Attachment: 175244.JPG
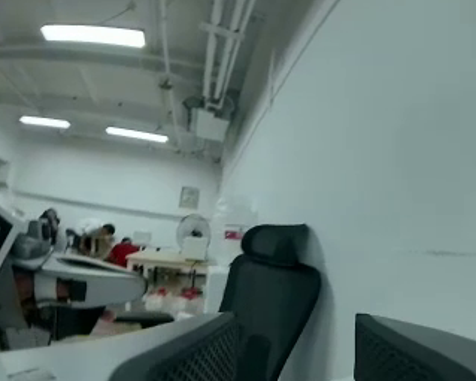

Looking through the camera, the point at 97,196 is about 5.11m away.
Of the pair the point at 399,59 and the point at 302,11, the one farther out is the point at 302,11.
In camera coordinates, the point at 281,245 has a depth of 0.84m.
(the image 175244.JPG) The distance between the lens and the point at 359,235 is 0.52m.
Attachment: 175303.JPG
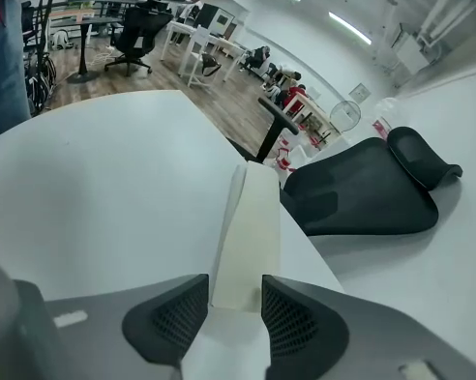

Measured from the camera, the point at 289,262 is 0.17m away.
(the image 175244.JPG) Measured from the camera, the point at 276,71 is 1.74m away.
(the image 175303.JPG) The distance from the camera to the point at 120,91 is 1.19m.
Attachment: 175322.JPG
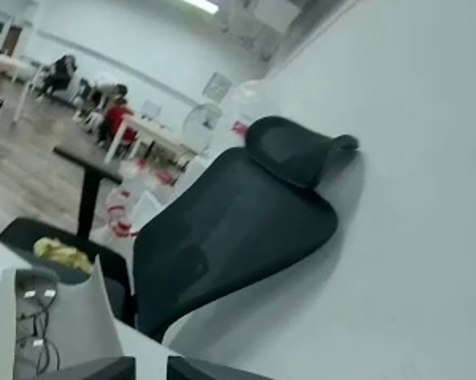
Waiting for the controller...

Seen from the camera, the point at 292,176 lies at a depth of 0.57m.
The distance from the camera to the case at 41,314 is 0.15m.
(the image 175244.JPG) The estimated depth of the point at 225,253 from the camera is 1.54m.
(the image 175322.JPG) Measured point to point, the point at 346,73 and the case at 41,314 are 1.13m apart.
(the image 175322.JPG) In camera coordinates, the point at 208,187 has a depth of 0.80m.
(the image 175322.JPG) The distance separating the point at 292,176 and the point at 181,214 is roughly 0.36m.
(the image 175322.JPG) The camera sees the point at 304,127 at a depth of 0.74m.
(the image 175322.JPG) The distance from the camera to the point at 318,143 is 0.59m.
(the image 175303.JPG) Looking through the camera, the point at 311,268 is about 0.18m away.
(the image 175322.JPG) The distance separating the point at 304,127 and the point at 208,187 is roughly 0.34m.
